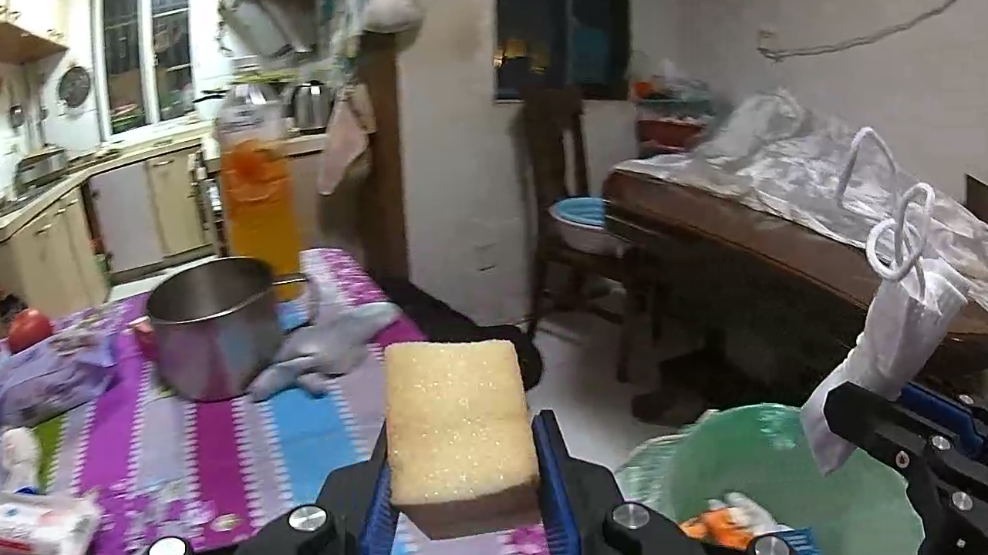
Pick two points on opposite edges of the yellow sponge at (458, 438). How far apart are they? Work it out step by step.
True size ≈ 3.2 cm
Edges: (387, 443), (532, 434)
Size in pixels = √((532 − 387)² + (443 − 434)²) = 145 px
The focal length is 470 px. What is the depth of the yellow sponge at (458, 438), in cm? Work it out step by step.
Distance = focal length × true size ÷ size in pixels = 470 × 3.2 ÷ 145 = 10.4 cm
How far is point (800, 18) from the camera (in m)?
1.22
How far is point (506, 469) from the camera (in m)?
0.10
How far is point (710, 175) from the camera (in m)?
1.02
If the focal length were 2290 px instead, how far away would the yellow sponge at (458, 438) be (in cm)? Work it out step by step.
Distance = focal length × true size ÷ size in pixels = 2290 × 3.2 ÷ 145 = 50.5 cm
